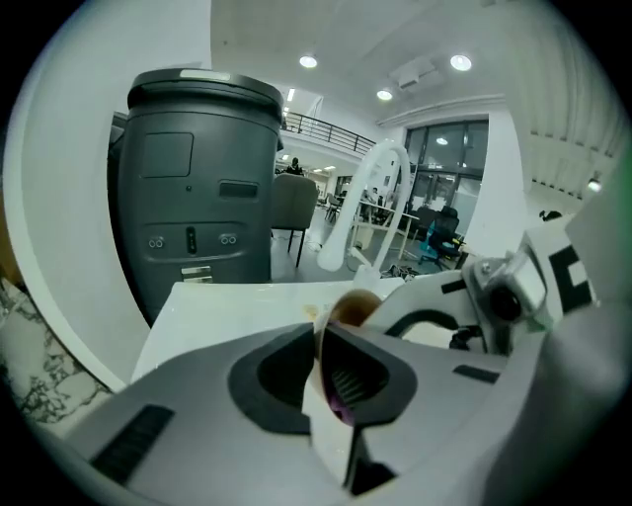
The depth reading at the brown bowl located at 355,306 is 13 cm.
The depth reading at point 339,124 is 388 cm.
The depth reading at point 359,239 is 220 cm.
